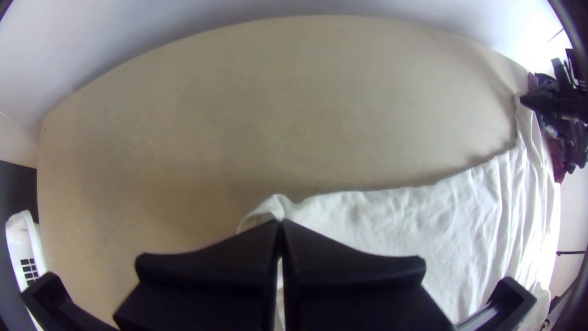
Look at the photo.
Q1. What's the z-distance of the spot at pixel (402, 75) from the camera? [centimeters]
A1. 17.1 cm

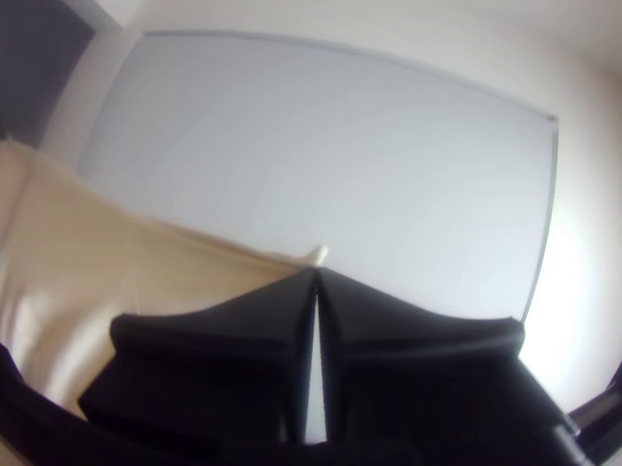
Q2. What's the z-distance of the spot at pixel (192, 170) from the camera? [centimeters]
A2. 89.8 cm

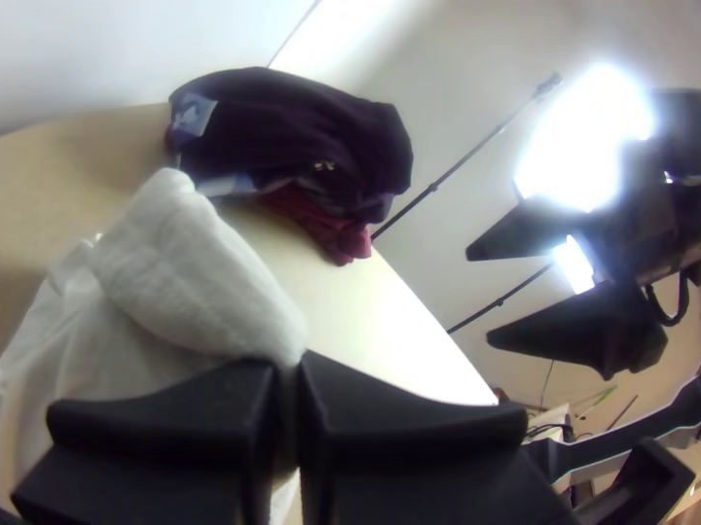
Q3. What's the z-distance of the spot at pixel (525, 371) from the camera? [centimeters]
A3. 186.3 cm

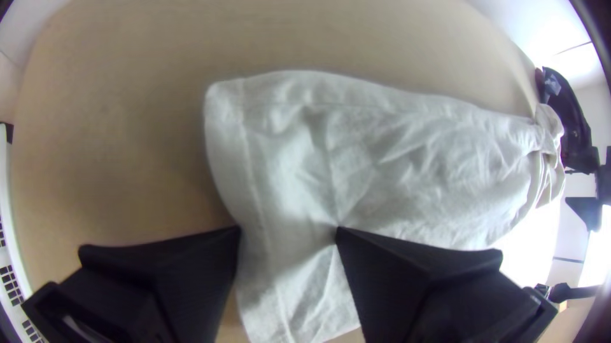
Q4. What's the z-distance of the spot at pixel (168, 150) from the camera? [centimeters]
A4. 11.6 cm

